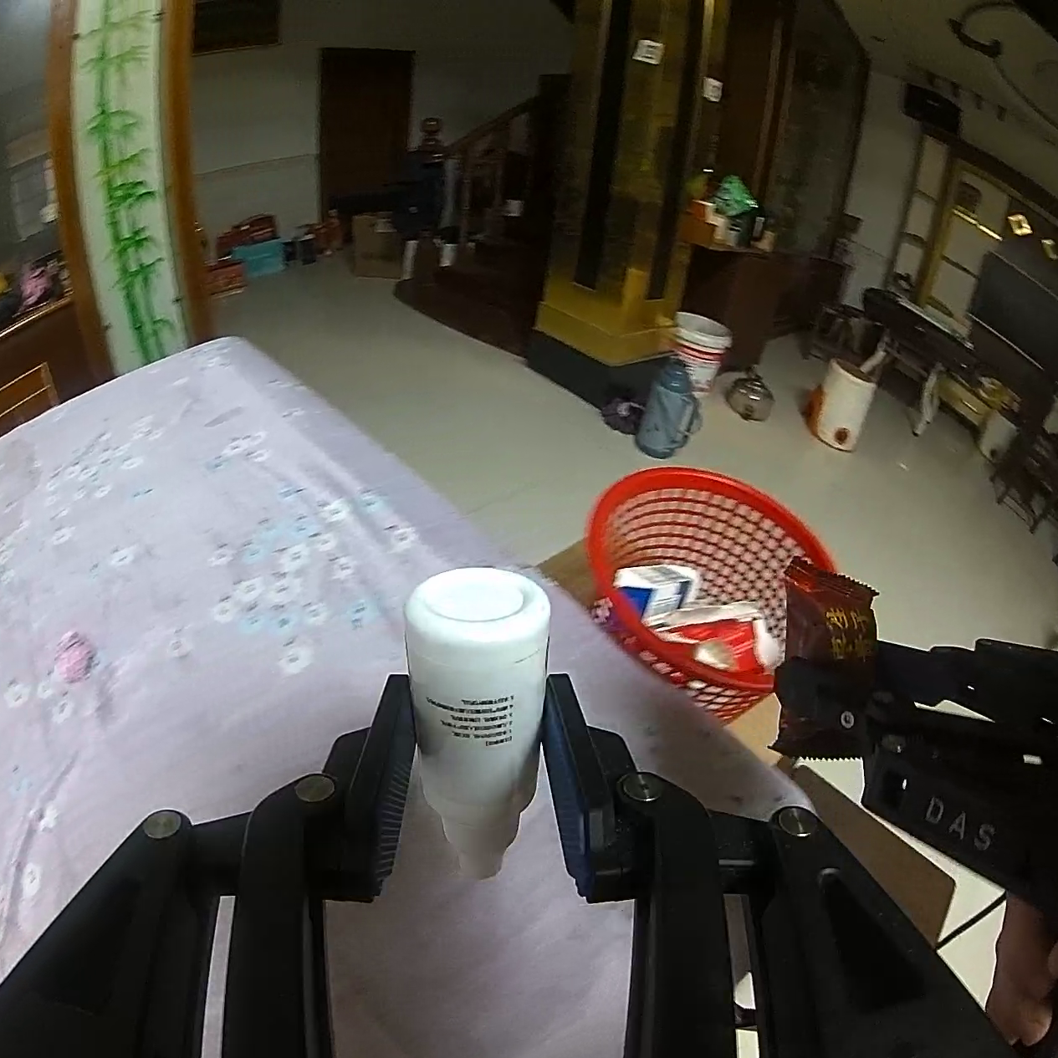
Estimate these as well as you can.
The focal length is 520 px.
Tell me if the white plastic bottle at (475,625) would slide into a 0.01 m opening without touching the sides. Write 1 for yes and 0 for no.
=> 0
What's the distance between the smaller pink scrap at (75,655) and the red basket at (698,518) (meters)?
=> 0.496 m
